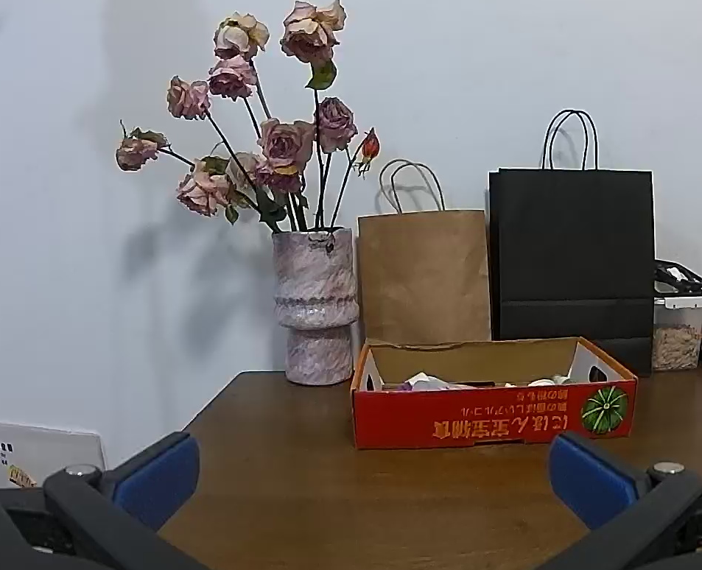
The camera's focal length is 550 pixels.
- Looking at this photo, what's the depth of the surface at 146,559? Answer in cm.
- The camera is 6.6cm from the surface at 146,559.
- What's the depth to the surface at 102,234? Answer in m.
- 1.000m.
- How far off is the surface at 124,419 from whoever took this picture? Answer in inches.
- Maybe 41.2in.
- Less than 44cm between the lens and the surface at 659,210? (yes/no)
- no
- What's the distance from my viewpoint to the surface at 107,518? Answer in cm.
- It's 7.6cm away.
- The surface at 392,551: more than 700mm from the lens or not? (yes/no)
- no
